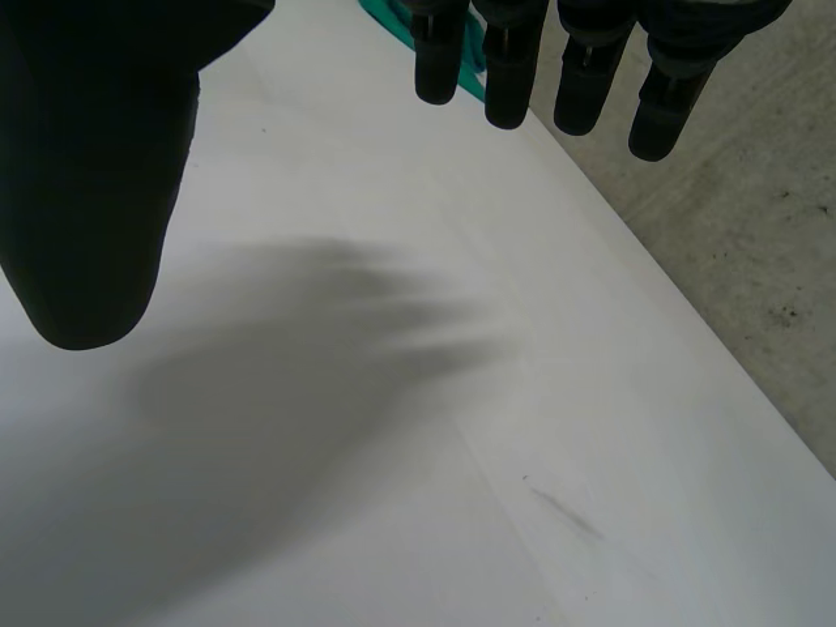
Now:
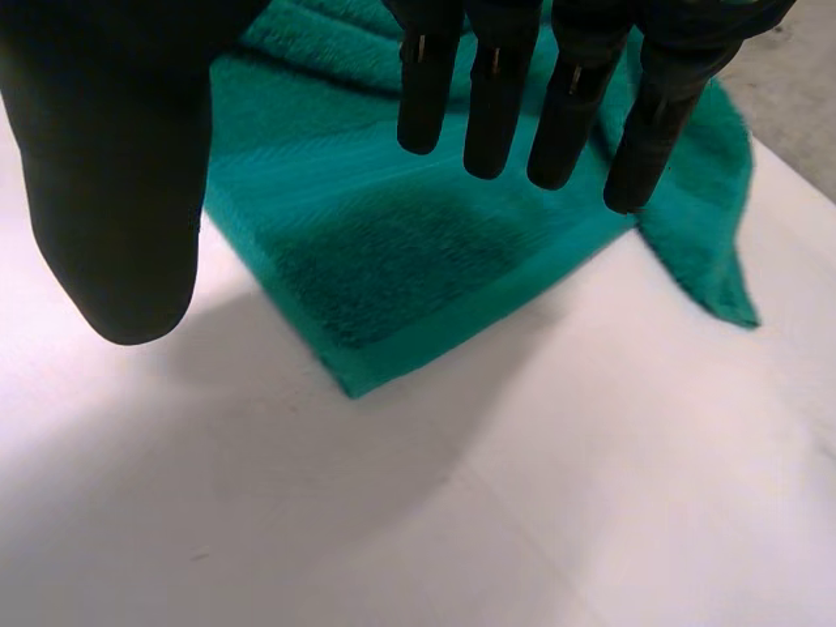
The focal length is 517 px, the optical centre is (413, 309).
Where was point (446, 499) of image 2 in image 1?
out of view
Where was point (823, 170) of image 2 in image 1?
[819, 438]
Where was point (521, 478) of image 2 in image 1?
out of view
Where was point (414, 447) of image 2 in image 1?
out of view
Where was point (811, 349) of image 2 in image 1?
out of view
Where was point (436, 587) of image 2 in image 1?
out of view
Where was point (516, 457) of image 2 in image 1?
out of view
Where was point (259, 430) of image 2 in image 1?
out of view
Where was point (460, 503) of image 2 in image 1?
out of view
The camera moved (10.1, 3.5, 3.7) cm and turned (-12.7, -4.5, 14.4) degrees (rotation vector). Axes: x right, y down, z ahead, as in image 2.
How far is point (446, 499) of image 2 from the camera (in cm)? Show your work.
In image 1: out of view, so can't triangulate
Depth by eye ~ 13.7 cm
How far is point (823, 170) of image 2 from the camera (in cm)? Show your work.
In image 1: (819, 438)
Lens distortion: small
Corrected for the turn = (819, 438) rotated by (12.7, 4.5, -14.4) degrees = (891, 211)
Parallax in x = 891 - 823 = 68 px
Pixels from centre = 891 - 413 = 478 px
Depth = (focal length * move right - pixels from centre * move ahead) / parallax = (517 * 10.1 - 478 * 3.7) / 68 = (5221.7 - 1768.6) / 68 = 3453.1 / 68 = 50.8 cm
